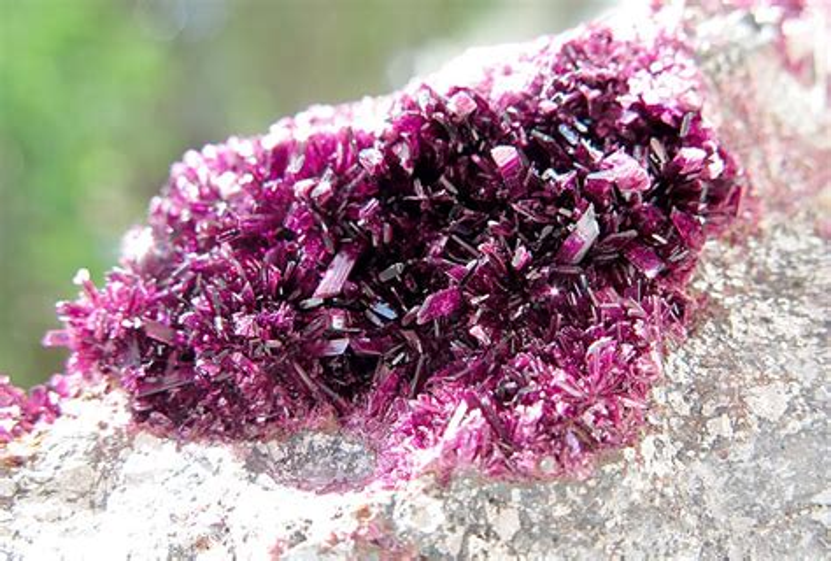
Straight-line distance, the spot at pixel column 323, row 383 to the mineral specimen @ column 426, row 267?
0.4 inches.
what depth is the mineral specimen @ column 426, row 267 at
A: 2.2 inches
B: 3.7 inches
B
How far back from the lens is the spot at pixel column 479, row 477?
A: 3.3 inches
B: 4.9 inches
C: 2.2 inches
A
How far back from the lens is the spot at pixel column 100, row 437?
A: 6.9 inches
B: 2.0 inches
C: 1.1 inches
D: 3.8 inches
D
